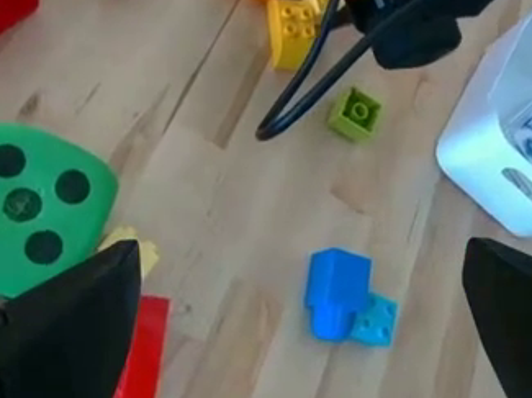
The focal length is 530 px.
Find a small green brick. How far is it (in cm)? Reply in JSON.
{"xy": [356, 110], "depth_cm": 42.6}
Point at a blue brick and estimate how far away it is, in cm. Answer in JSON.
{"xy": [374, 325], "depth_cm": 36.9}
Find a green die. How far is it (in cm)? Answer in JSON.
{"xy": [20, 197], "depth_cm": 25.2}
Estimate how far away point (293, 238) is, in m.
0.389
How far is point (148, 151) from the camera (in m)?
0.366
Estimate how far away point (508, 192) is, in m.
0.428
